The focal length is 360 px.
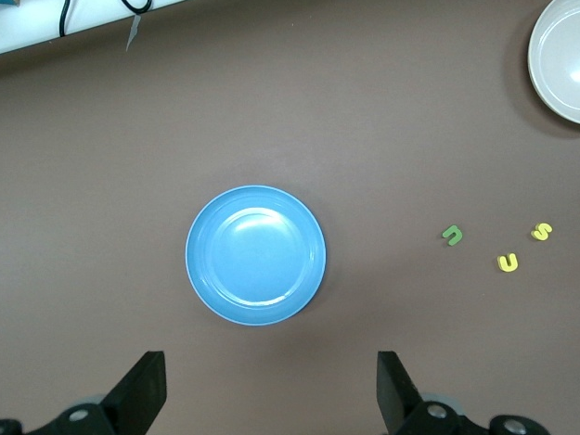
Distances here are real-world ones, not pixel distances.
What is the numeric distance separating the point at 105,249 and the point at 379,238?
0.41m

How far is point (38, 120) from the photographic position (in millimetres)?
545

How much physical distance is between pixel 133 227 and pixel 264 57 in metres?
0.32

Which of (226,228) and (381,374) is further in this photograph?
(226,228)

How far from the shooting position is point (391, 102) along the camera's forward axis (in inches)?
20.26

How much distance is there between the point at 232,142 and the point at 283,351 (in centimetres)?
31.7

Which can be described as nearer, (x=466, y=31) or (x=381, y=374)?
(x=381, y=374)

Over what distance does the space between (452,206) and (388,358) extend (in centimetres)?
42.7

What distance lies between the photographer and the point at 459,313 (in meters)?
0.51

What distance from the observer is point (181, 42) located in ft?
1.74

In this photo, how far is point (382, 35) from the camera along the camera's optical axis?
51.4 cm

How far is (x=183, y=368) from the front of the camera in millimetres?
535

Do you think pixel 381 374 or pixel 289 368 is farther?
pixel 289 368

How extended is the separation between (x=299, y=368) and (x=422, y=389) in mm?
183

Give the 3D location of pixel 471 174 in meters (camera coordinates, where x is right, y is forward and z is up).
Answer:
(0.260, 0.509, 0.061)

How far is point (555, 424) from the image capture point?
504mm

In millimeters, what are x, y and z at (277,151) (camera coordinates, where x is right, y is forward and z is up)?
(-17, 525, 96)

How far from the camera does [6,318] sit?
55.1cm

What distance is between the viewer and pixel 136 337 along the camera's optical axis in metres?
0.54

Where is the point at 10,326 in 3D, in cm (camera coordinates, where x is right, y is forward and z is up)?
(-42.8, 55.0, -16.8)

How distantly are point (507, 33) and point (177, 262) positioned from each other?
576 millimetres
